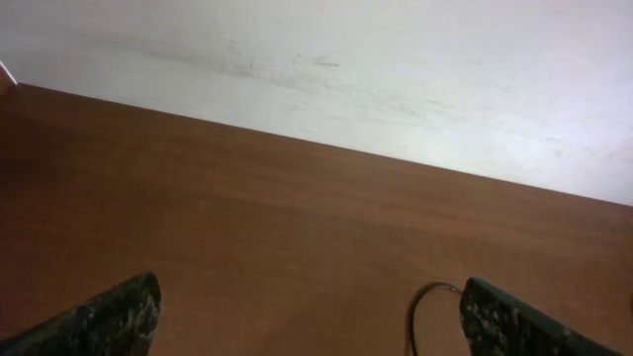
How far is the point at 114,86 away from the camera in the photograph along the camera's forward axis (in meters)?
0.553

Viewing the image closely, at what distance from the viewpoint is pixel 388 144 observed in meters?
0.608

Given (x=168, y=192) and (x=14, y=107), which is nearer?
(x=168, y=192)

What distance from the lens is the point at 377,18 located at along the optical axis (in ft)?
1.378

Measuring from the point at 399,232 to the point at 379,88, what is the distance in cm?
23.8

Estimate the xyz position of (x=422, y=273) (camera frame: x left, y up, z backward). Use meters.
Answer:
(-0.165, -0.148, -0.501)

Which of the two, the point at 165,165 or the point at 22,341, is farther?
the point at 165,165

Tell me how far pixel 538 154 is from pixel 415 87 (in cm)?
28.9

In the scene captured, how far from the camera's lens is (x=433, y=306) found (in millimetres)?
474

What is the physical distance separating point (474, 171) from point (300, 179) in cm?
35.6

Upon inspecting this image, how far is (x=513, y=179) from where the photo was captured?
25.70 inches

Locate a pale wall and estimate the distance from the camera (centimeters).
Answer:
(396, 69), 47.9 centimeters

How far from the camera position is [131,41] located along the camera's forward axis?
480mm

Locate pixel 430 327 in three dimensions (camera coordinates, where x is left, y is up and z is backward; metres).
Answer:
(-0.161, -0.212, -0.454)

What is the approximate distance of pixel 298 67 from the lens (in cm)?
49.1

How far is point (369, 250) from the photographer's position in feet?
1.663

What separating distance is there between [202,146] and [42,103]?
0.286m
